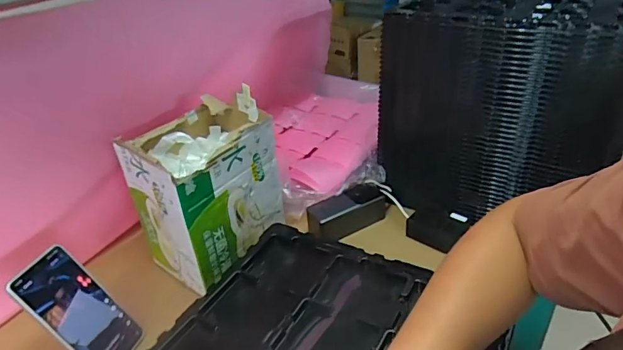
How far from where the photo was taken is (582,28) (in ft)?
1.842

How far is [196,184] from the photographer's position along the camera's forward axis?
556mm

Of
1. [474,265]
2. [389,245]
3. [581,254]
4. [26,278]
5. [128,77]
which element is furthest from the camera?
[128,77]

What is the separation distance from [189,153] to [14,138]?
0.769 ft

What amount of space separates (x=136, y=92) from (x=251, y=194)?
673 mm

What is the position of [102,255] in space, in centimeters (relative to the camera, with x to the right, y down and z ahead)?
(-33.9, 13.1, 72.5)

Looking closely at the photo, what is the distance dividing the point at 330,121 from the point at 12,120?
0.598 m

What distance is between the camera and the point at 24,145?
24.40 inches

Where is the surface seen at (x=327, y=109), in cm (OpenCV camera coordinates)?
(3.8, -15.5, 105.0)

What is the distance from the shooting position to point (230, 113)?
0.718 meters

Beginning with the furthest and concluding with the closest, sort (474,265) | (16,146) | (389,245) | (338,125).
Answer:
1. (338,125)
2. (389,245)
3. (16,146)
4. (474,265)

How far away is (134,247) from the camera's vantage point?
2.451 ft

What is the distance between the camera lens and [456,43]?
78.0cm

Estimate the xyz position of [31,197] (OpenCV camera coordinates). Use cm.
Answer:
(-40.7, 3.3, 64.7)

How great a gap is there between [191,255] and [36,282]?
0.591 ft

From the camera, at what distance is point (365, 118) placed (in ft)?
3.258

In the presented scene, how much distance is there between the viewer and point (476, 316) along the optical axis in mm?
365

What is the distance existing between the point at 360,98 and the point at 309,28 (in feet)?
0.833

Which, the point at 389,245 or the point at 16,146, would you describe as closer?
the point at 16,146

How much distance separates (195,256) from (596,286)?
460mm

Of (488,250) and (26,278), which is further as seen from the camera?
(26,278)

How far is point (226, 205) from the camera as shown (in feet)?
2.023

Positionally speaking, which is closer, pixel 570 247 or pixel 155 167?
pixel 570 247
